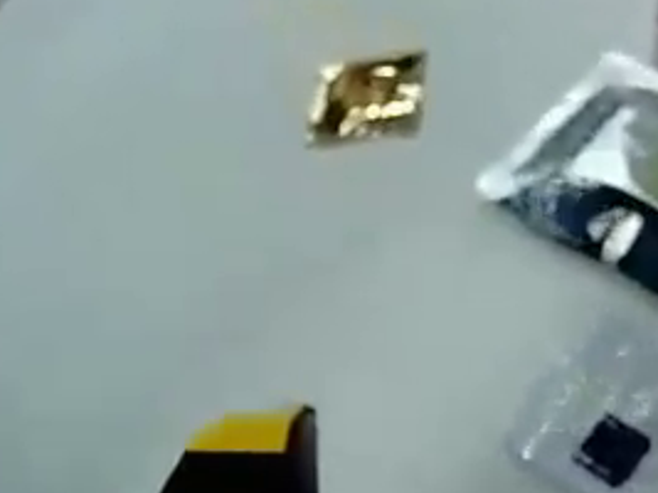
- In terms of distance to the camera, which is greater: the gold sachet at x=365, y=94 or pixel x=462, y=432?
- The gold sachet at x=365, y=94.
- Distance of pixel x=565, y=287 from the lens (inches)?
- It's about 8 inches away.
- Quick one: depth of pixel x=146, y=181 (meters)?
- It's about 0.31 meters away.
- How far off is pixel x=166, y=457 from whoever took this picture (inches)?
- Its depth is about 9 inches.
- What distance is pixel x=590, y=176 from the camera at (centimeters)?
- Close to 21 centimeters.
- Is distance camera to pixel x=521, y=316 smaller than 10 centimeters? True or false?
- False.
